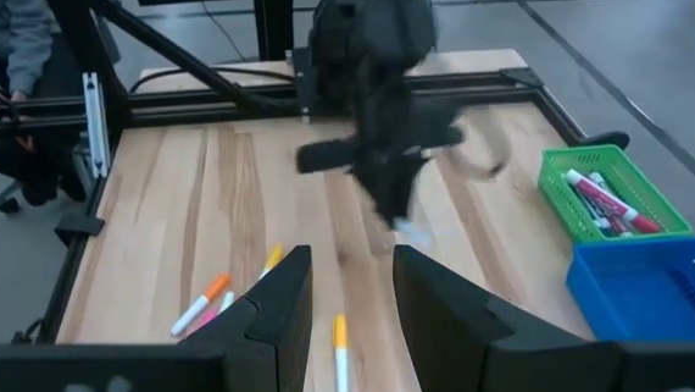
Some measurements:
The distance separating the yellow-capped marker at <339, 324> from the fingertips is 13.7 inches.
